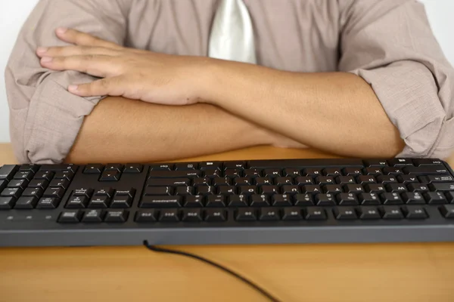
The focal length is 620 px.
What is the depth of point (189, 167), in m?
0.591
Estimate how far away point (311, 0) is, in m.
0.793
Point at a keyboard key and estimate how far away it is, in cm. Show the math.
Position in the image: (426, 170)
Opposite edges: (403, 170), (448, 171)
Apparent span = √((448 - 403)² + (171 - 170)²) = 45 px
Physical span ≈ 4.2 cm
Distance from the camera = focal length · physical span / apparent span = 620 · 4.2 / 45 = 57.9 cm
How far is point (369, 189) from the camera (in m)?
0.553
